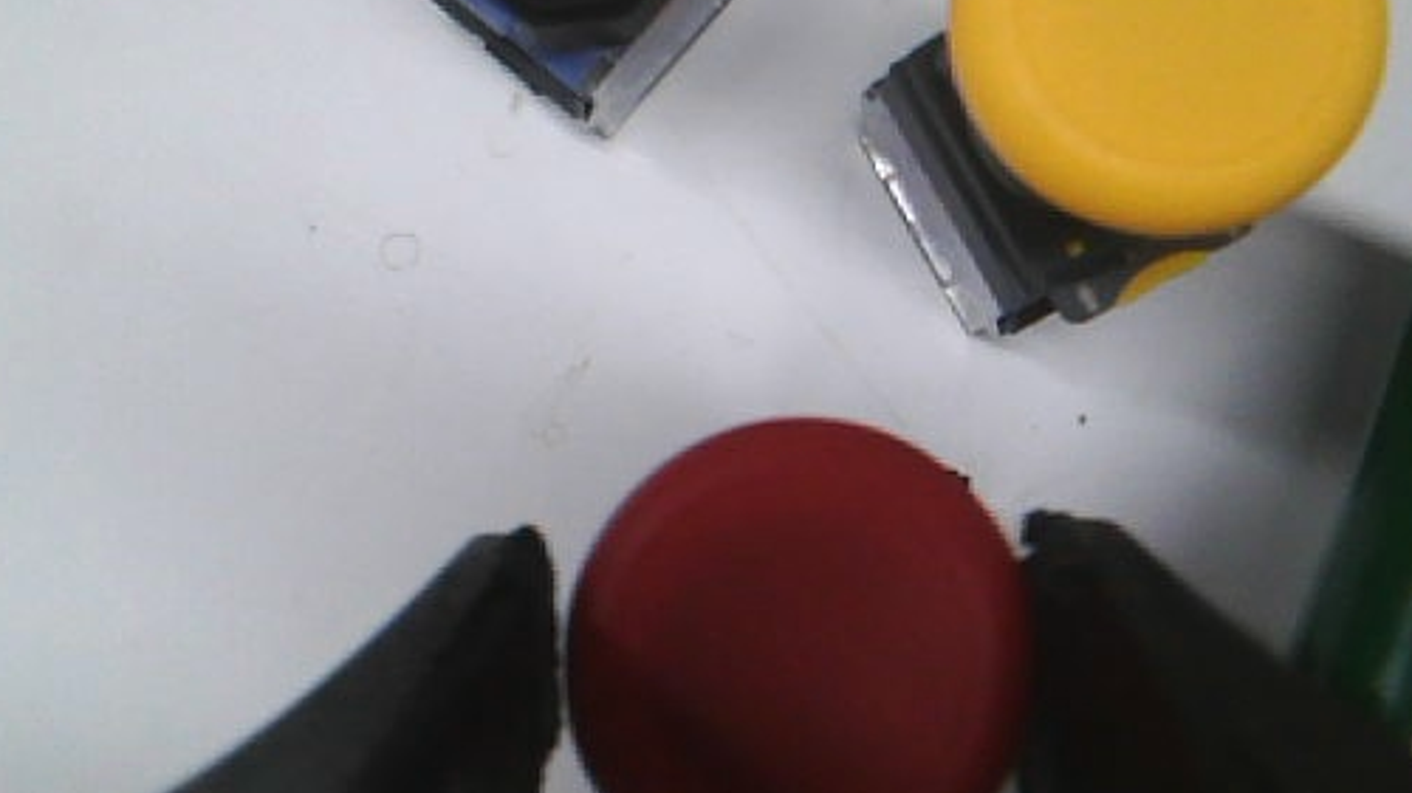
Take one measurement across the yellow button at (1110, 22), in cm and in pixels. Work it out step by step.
Real size ≈ 3.8 cm
Opposite edges: (950, 22), (1385, 22)
Size in pixels = 1385 - 950 = 435 px
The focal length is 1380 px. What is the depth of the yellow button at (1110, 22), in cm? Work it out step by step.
Distance = focal length × real size / size in pixels = 1380 × 3.8 / 435 = 12.1 cm
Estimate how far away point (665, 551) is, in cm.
11.1
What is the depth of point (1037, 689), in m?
0.115
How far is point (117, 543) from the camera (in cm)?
18.3
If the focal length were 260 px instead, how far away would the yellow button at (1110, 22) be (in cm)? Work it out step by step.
Distance = focal length × real size / size in pixels = 260 × 3.8 / 435 = 2.3 cm
